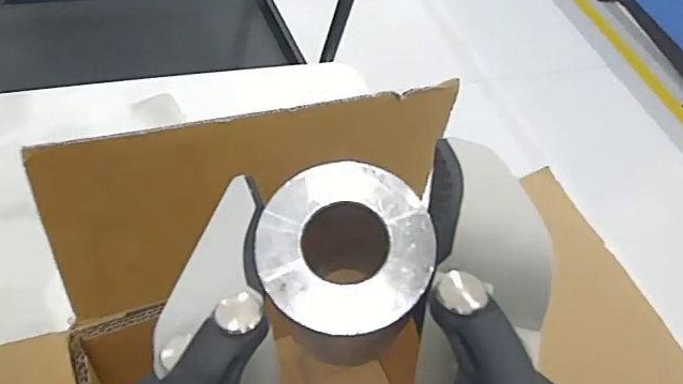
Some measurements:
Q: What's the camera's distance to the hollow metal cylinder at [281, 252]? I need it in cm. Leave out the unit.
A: 10.5
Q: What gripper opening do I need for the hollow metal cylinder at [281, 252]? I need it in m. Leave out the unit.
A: 0.036
